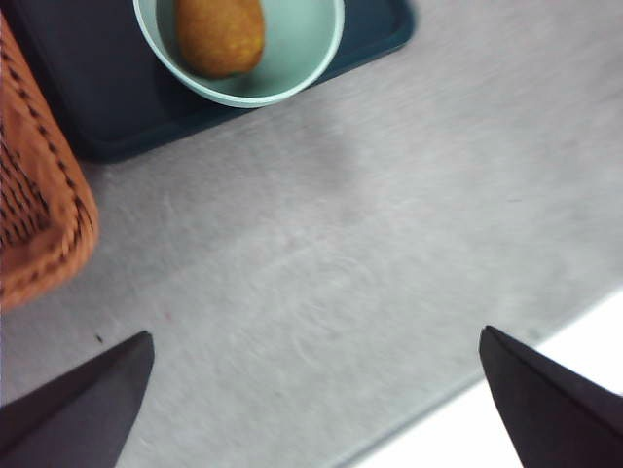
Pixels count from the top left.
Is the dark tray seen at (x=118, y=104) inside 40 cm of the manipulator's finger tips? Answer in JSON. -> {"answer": true}
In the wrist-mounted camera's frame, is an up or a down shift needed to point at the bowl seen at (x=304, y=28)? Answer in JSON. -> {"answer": "up"}
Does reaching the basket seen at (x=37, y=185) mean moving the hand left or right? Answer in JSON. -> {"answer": "left"}
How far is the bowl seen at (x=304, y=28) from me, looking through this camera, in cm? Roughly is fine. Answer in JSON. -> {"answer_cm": 30}
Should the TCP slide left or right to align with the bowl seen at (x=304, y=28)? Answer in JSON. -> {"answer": "left"}
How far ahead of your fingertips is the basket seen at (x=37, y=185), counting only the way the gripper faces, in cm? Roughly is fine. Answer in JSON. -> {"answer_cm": 15}
